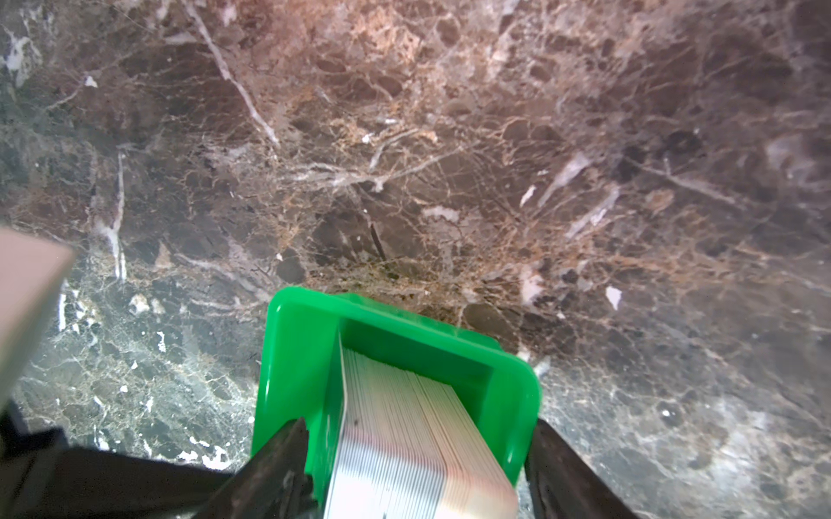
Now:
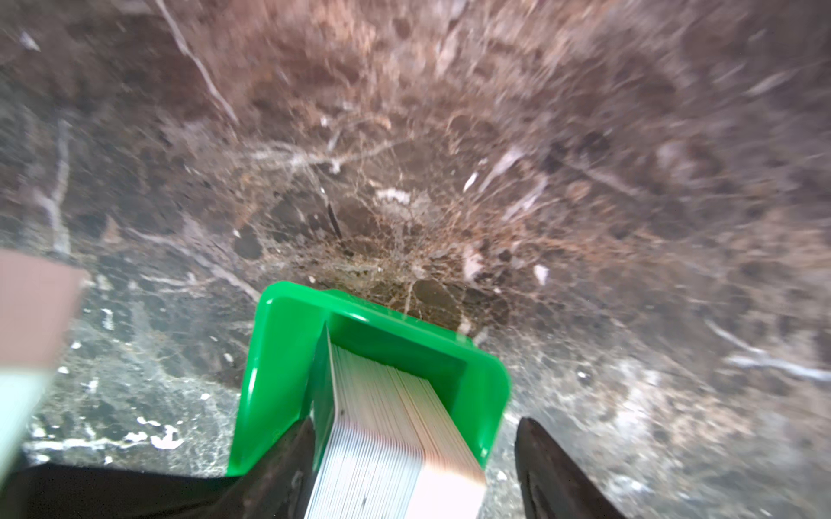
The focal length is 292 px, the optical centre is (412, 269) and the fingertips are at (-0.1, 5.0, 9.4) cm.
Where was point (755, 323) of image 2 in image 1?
out of view
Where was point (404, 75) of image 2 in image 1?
[451, 82]
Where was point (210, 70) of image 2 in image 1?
[251, 94]
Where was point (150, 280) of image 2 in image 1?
[199, 304]
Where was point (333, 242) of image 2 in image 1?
[377, 265]
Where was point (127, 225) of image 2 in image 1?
[177, 251]
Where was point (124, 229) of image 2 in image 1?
[174, 255]
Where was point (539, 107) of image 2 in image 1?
[609, 107]
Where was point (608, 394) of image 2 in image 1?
[700, 436]
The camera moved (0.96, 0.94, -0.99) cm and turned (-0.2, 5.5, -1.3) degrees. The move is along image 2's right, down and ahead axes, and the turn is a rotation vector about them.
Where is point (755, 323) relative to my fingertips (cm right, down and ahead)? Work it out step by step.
Same point in image 1: out of view, so can't triangulate
Estimated depth ~ 11.9 cm
Right of the camera ~ 14.1 cm
Down from the camera ~ 2.0 cm
Offset = (right, down, depth) - fingertips = (14.1, 2.0, 11.9) - (-0.1, 5.0, 9.4) = (14.2, -3.0, 2.5) cm
Would closing now pinch that exact spot? no
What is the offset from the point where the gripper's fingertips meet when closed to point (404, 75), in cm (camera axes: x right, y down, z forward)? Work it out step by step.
Same point in image 1: (451, 82)
Lens distortion: small
Corrected for the turn = (451, 82) rotated by (0.2, -5.5, 1.3) degrees = (427, 83)
Shift in x = 427 - 404 = 23 px
Pixels from centre = 427 - 412 = 15 px
Depth = (focal length * move right - pixels from centre * move ahead) / shift = (292 * 0.96 - 15 * (-0.99)) / 23 = (280.32 - (-14.85)) / 23 = 295.17 / 23 = 12.8 cm
Right of the camera ~ -0.4 cm
Down from the camera ~ -8.0 cm
Offset = (right, down, depth) - fingertips = (-0.4, -8.0, 12.8) - (-0.1, 5.0, 9.4) = (-0.3, -13.0, 3.4) cm
Would closing now pinch that exact spot? no
